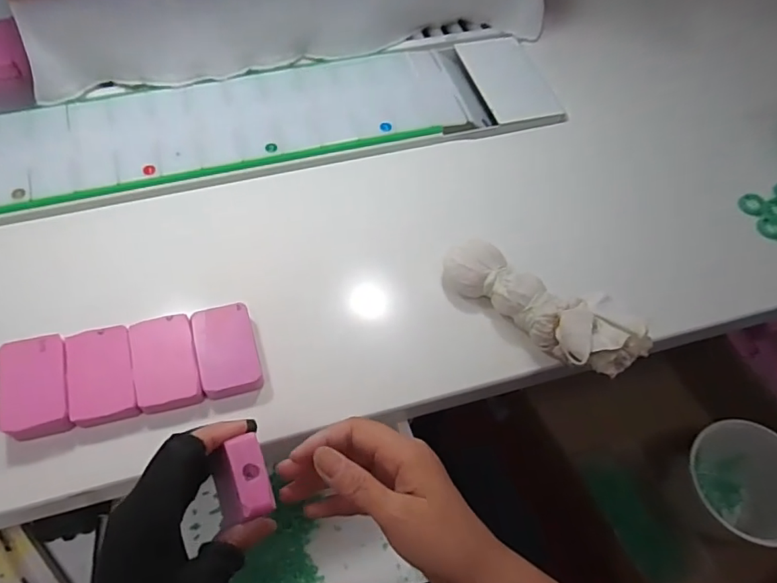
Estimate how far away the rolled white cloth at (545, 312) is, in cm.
41.6
